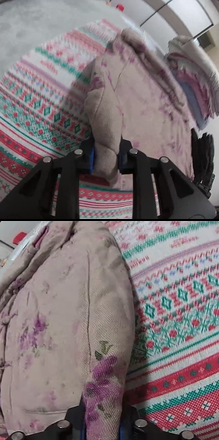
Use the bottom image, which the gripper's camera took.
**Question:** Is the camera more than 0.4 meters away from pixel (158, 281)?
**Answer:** No

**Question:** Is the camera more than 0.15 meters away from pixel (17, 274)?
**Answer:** Yes

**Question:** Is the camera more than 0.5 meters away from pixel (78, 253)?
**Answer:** No

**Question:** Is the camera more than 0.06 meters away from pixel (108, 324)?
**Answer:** Yes

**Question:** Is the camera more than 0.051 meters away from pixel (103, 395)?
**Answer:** Yes

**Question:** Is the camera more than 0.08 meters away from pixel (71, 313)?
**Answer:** Yes

